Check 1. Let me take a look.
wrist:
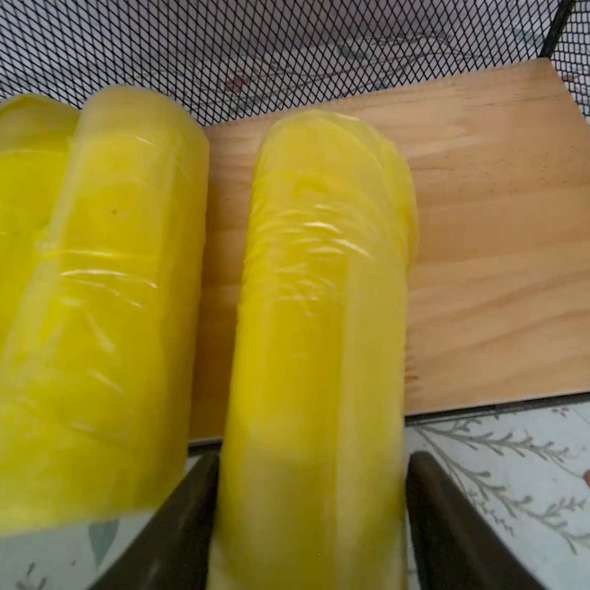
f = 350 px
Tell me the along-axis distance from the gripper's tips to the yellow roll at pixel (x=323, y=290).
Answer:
Approximately 0.013 metres.
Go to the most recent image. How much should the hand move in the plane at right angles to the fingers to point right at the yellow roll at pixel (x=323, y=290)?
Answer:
0.000 metres left, 0.046 metres up.
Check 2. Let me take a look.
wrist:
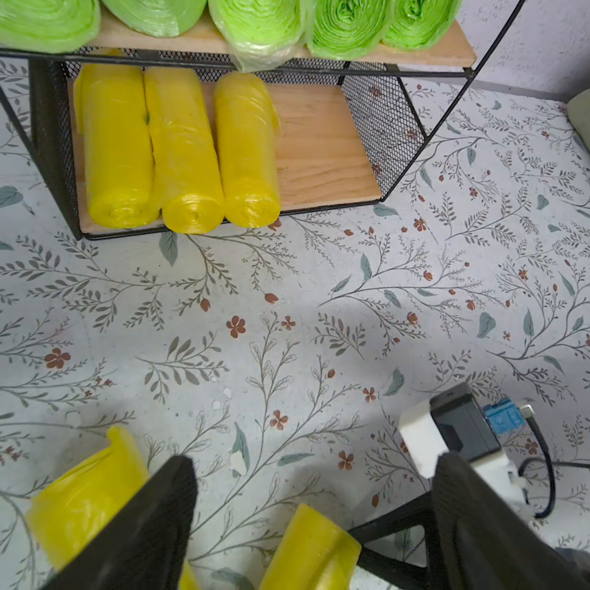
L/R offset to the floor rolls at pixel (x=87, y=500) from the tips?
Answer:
0.125 metres left.
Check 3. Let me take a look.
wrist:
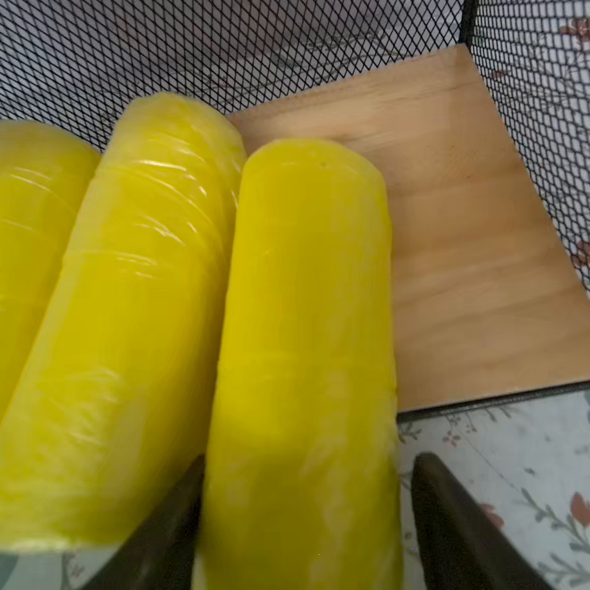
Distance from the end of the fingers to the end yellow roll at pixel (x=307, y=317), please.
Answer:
Approximately 0.043 metres.
